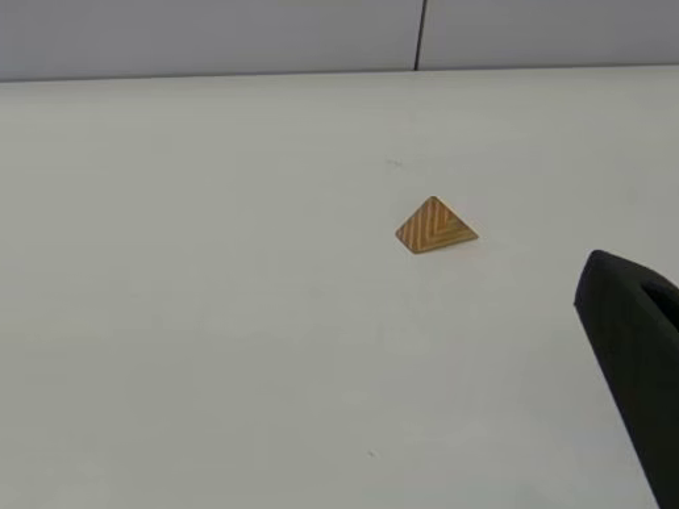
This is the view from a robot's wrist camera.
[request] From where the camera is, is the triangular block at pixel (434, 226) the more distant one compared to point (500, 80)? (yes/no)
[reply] no
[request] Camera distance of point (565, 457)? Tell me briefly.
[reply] Point (565, 457) has a depth from the camera of 42.2 centimetres.
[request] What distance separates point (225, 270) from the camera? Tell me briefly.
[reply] The camera is separated from point (225, 270) by 52.0 centimetres.
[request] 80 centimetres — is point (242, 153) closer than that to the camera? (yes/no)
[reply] yes
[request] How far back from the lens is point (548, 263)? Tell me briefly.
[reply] In camera coordinates, point (548, 263) has a depth of 54.8 centimetres.
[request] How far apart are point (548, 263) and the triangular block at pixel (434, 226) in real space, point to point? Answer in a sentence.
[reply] The segment joining point (548, 263) and the triangular block at pixel (434, 226) has a length of 7.2 centimetres.
